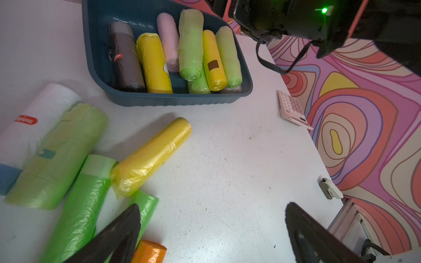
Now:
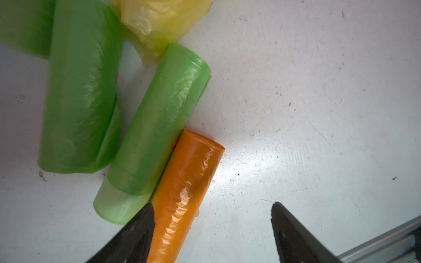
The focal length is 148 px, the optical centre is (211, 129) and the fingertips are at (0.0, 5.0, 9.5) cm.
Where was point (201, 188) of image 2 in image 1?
out of view
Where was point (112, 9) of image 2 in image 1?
[110, 179]
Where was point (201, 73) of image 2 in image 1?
[154, 202]
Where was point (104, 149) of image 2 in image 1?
out of view
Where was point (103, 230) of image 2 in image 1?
out of view
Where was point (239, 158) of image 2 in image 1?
[177, 254]
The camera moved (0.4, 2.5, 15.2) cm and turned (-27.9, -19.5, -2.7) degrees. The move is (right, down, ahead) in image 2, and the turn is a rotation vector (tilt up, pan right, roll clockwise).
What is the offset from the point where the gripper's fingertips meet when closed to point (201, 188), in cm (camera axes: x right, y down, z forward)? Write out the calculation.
Match in image 1: out of view, so can't triangulate
Depth by eye ≈ 13.1 cm
Right of the camera ≈ -0.9 cm
Down from the camera ≈ 4.9 cm
Offset = (right, down, depth) - fingertips = (-0.9, 4.9, 13.1) - (0.0, 5.0, 9.5) = (-0.9, -0.1, 3.6) cm
Between the fingers? no
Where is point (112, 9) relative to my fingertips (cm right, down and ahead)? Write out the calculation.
Match in image 1: (110, 179)
Lens distortion: small, but non-square pixels can throw off triangulation
Depth by eye ≈ 10.4 cm
Right of the camera ≈ -7.0 cm
Down from the camera ≈ -8.0 cm
Offset = (right, down, depth) - fingertips = (-7.0, -8.0, 10.4) - (0.0, 5.0, 9.5) = (-7.0, -13.0, 0.9) cm
Between the fingers? no
